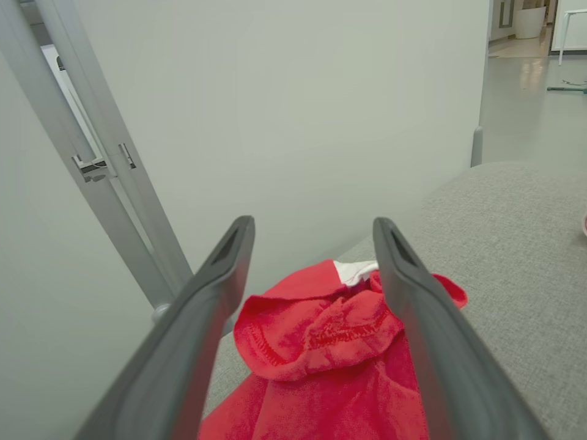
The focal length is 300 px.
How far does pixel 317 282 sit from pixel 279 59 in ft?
1.382

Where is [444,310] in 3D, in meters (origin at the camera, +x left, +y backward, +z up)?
(-0.036, -0.069, -0.021)

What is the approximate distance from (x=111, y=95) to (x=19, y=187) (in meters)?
0.155

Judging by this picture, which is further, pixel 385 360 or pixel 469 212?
pixel 469 212

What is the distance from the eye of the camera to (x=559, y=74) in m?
2.249

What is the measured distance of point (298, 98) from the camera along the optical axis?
51.6cm

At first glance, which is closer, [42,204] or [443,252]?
[443,252]

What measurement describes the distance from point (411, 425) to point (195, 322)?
112mm

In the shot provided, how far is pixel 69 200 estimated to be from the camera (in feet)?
1.268

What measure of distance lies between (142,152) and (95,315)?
255 millimetres

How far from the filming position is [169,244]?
476 mm

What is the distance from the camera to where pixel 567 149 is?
4.272ft

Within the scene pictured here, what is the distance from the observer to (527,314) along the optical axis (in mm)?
214

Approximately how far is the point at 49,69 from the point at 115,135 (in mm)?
97

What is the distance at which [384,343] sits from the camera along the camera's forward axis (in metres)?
0.156

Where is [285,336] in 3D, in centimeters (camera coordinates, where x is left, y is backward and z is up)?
(0.4, -15.5, -6.0)

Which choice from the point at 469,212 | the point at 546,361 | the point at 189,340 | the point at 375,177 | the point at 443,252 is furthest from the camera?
the point at 375,177

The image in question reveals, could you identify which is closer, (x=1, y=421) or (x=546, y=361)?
(x=546, y=361)

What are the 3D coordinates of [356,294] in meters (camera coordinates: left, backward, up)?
(-0.036, -0.167, -0.041)

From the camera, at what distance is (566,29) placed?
2.355m

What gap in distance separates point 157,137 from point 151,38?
12.5 centimetres

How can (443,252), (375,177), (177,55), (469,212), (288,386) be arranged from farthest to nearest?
(375,177) → (177,55) → (469,212) → (443,252) → (288,386)

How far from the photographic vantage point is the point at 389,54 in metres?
0.605
